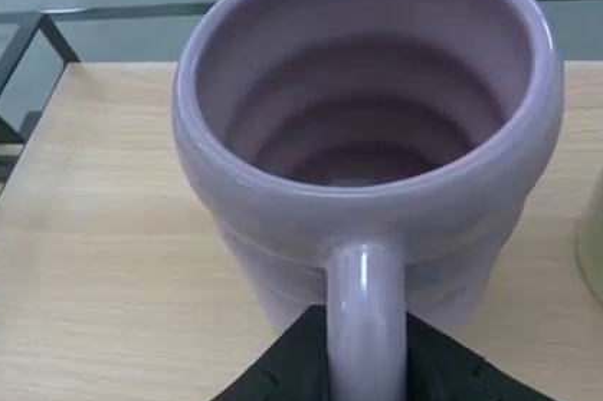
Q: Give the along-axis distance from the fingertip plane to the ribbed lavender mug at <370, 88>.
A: 5.8 centimetres.
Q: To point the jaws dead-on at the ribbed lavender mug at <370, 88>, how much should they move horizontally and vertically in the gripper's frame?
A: Right 1.0 centimetres, up 4.9 centimetres.
